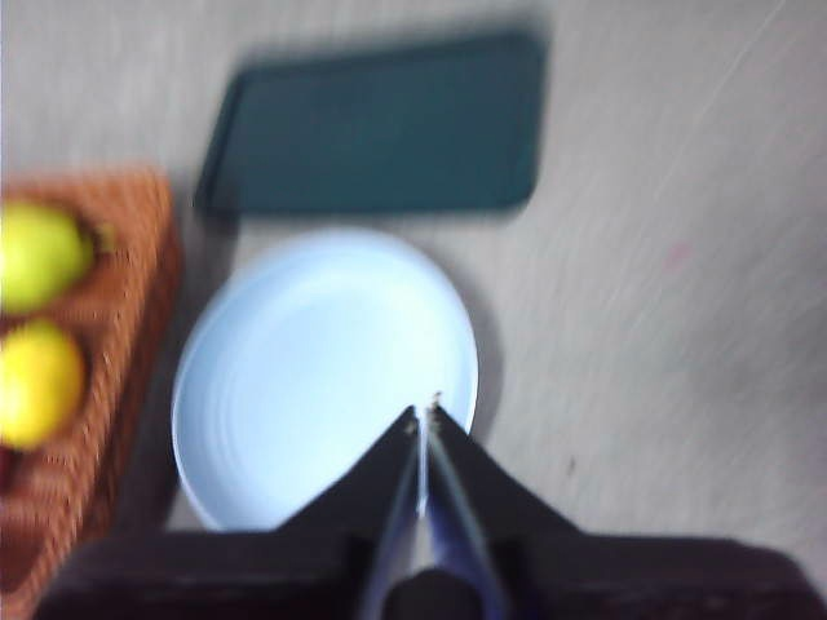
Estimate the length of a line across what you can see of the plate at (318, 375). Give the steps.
Physical size ≈ 19.4 cm
Opposite edges: (171, 438), (459, 297)
Apparent size = √((459 − 171)² + (438 − 297)²) = 321 px
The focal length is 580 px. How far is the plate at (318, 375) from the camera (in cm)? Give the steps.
Depth = focal length × physical size ÷ apparent size = 580 × 19.4 ÷ 321 = 35.1 cm
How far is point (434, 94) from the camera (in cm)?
40.4
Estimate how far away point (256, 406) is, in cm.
37.5
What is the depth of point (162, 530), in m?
0.375
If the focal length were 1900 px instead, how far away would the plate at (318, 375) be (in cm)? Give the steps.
Depth = focal length × physical size ÷ apparent size = 1900 × 19.4 ÷ 321 = 114.8 cm
